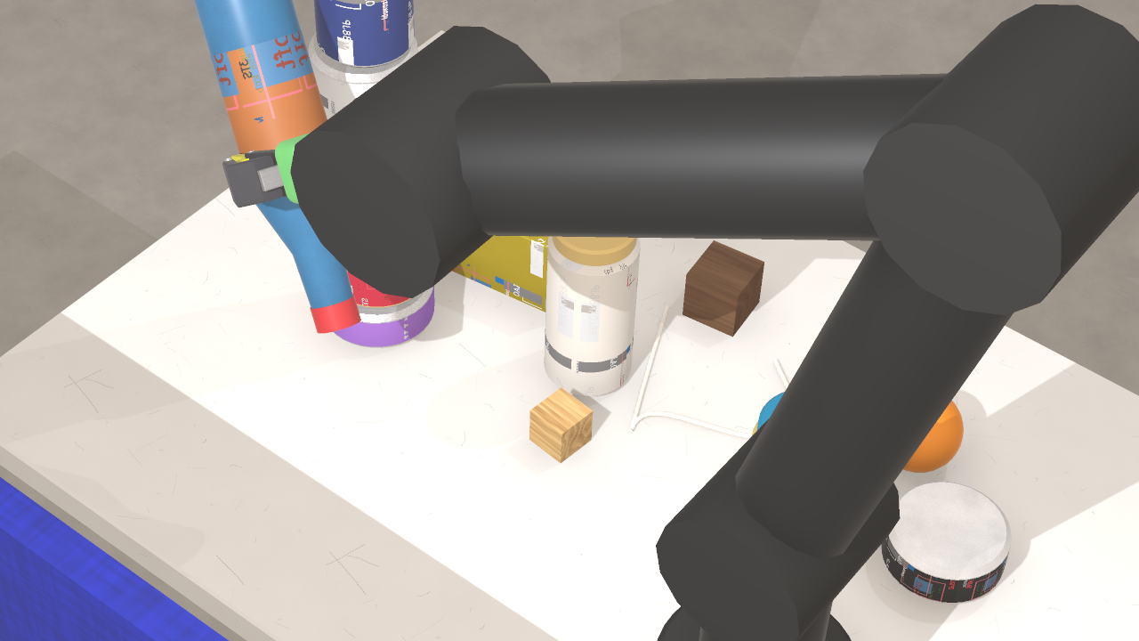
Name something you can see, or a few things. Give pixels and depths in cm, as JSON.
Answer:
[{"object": "bottle", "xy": [272, 115], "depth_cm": 133.5}, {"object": "cube", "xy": [561, 425], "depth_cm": 150.4}]

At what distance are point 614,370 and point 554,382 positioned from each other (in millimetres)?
48

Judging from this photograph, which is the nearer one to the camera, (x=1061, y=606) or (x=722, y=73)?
(x=1061, y=606)

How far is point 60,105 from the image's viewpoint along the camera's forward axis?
115.00 inches

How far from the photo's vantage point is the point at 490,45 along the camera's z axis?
1.11 m

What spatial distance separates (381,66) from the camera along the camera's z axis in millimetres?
1424

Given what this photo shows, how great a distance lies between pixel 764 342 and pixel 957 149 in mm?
693

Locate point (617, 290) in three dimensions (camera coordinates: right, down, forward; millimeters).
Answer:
(33, -21, 1486)

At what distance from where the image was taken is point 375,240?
1094mm

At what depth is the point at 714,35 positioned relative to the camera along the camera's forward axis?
120.93 inches

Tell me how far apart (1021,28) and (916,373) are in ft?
0.60

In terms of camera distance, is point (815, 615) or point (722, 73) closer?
point (815, 615)

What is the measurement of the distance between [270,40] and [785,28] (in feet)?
6.05

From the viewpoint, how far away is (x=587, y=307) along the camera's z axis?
149.2cm

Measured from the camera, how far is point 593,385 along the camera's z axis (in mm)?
1550

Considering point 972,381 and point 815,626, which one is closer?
point 815,626

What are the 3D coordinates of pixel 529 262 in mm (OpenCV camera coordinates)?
(-30, -44, 1596)

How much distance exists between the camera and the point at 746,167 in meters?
1.00
